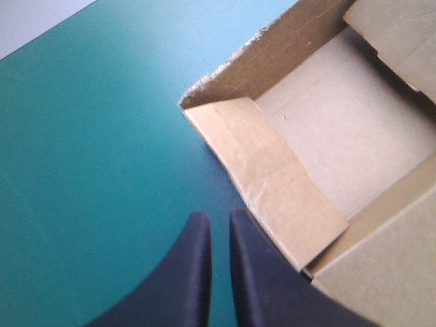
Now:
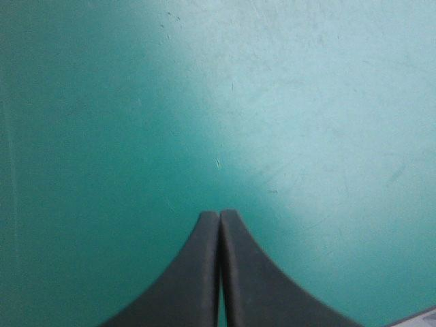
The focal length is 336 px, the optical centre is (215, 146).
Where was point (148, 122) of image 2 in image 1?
out of view
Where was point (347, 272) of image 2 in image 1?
out of view
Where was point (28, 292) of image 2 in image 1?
out of view
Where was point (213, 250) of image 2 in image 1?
on the gripper
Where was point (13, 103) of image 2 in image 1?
out of view
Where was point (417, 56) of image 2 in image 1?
out of view
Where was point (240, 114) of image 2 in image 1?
out of view
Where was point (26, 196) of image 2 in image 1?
out of view
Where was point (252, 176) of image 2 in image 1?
out of view
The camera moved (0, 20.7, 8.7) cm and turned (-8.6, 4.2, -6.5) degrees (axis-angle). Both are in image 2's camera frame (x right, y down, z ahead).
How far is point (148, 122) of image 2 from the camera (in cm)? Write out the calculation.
Match in image 1: out of view, so can't triangulate
Depth ≈ 28.6 cm
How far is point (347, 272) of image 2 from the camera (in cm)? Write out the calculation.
Match in image 1: out of view, so can't triangulate
Depth ≈ 25.7 cm
